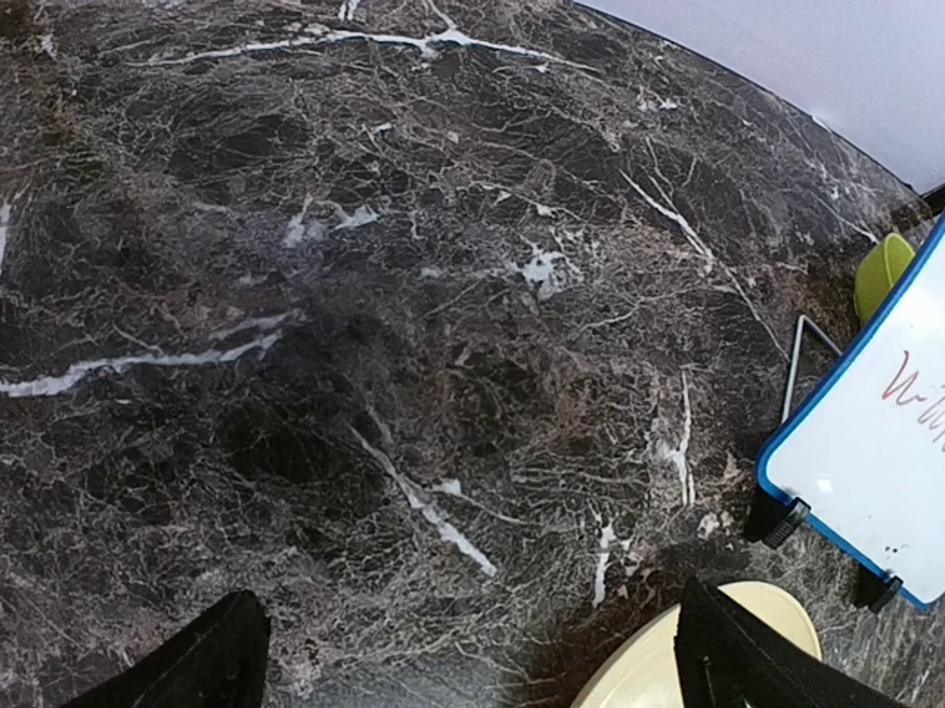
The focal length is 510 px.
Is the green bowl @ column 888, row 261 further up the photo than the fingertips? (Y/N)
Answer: Y.
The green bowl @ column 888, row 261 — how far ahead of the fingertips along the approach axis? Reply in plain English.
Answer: The axial distance from the jaws to the green bowl @ column 888, row 261 is 23.3 centimetres.
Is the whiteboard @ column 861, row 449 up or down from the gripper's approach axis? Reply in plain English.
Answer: In gripper coordinates, the vertical direction toward the whiteboard @ column 861, row 449 is down.
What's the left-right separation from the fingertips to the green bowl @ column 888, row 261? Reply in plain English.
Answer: The left/right displacement of the green bowl @ column 888, row 261 relative to the tool tip is 32.8 centimetres to the right.
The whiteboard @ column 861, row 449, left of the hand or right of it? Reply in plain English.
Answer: From the hand's current position, the whiteboard @ column 861, row 449 is to the right.
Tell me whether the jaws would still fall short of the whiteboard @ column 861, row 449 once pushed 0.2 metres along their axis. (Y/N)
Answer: N
